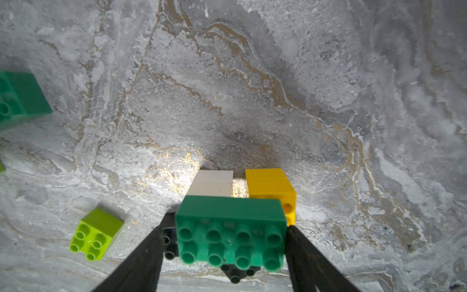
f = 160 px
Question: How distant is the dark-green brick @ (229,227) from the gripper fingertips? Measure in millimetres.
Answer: I estimate 11 mm.

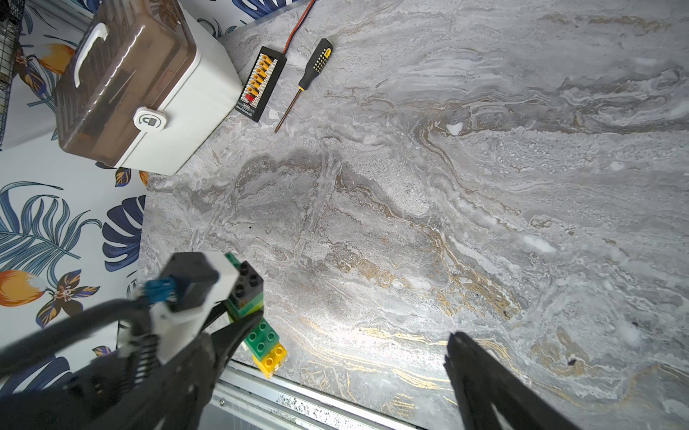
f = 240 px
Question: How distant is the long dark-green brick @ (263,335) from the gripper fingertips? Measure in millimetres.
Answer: I estimate 245 mm.

